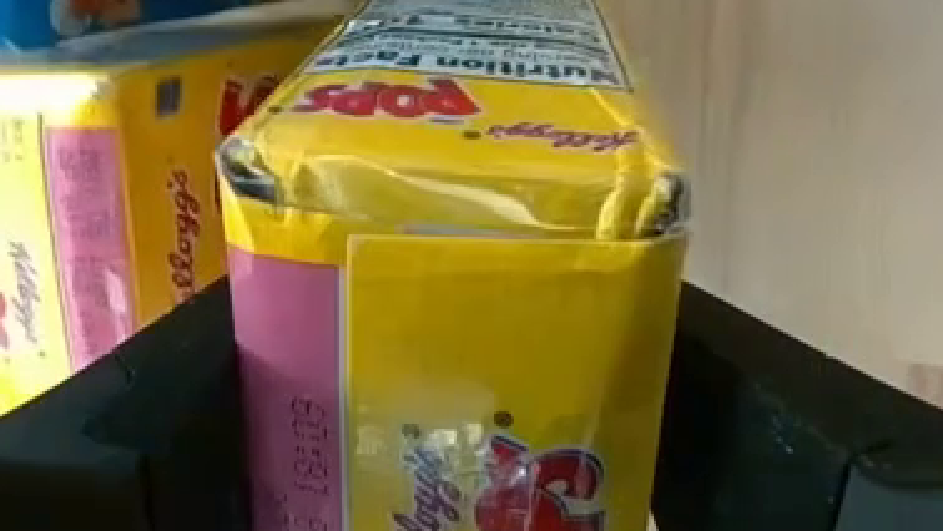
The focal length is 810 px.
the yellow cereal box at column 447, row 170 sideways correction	Left 0.004m
